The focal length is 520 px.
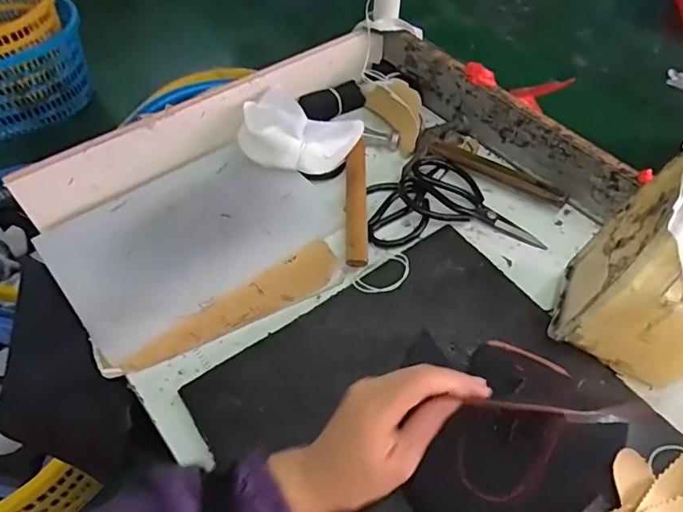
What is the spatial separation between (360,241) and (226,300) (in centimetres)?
16.0

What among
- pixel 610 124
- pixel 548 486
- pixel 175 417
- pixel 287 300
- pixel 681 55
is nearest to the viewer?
pixel 548 486

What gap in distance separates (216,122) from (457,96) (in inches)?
13.05

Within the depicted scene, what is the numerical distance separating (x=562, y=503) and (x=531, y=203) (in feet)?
1.223

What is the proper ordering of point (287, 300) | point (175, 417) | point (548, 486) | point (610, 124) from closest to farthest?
point (548, 486) < point (175, 417) < point (287, 300) < point (610, 124)

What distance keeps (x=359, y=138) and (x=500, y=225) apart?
0.719ft

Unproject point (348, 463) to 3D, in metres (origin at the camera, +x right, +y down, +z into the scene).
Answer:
(0.005, 0.132, 0.330)

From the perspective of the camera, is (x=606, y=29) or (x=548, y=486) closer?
(x=548, y=486)

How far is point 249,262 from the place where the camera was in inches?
23.42

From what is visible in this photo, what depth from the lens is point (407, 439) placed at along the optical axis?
32.5cm

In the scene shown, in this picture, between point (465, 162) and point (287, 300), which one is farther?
point (465, 162)

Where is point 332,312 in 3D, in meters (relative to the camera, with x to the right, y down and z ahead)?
(-0.009, 0.059, 0.542)

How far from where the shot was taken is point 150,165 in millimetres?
674

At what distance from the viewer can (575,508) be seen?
406mm

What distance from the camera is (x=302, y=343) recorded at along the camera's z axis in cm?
51.8

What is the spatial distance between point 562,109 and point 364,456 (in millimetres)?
1926

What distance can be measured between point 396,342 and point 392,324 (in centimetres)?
2.2

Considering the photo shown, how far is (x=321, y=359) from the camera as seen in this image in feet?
1.648

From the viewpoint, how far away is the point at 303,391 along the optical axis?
1.579 ft

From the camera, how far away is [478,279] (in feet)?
1.831

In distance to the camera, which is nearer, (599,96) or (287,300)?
(287,300)

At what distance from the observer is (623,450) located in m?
0.414

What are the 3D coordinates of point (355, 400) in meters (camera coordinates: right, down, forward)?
(0.009, 0.094, 0.336)
